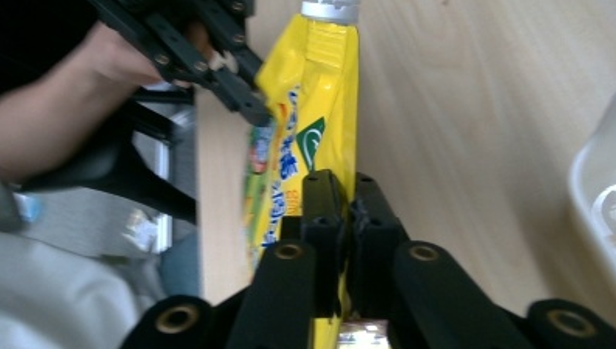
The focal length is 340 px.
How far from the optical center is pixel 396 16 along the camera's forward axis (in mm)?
273

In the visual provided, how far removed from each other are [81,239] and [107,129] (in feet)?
4.811

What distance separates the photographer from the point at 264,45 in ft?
1.138

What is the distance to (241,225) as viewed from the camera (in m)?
0.292

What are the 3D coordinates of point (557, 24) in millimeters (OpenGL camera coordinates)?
(154, 93, -209)

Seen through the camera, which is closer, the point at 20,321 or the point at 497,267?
the point at 497,267

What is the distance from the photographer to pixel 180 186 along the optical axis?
135.6 centimetres

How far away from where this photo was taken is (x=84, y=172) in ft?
1.299

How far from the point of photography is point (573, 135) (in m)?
0.188

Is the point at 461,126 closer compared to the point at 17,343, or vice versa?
the point at 461,126

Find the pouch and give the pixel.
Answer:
[315,86]

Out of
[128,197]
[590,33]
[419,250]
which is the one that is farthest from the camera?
[128,197]

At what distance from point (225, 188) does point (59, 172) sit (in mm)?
255

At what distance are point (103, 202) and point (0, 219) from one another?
51.20 inches

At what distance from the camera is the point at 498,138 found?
20.7 cm

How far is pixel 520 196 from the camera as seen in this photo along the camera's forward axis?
0.633ft

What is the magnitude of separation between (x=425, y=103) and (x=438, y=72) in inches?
0.97

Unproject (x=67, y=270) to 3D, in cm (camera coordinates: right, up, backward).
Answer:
(-28.5, -11.4, -39.2)
